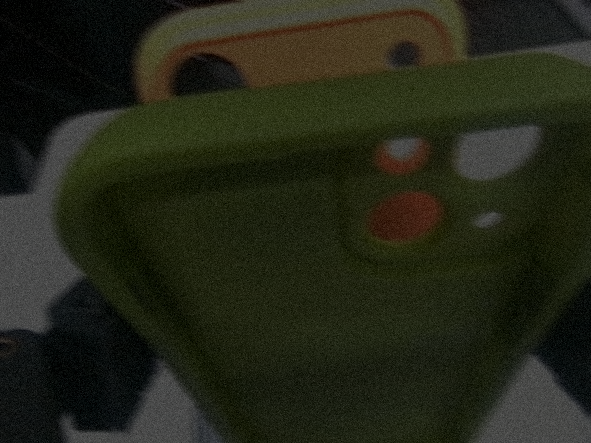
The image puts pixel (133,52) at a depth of 110 centimetres.
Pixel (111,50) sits 107 centimetres from the camera.
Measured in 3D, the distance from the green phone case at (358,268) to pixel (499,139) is 22 centimetres.
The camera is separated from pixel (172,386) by 19 centimetres.
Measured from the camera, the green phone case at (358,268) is 7 centimetres away.
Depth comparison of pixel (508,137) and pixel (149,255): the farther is pixel (508,137).
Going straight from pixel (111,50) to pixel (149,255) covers 120 centimetres.
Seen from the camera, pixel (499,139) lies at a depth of 25 centimetres.
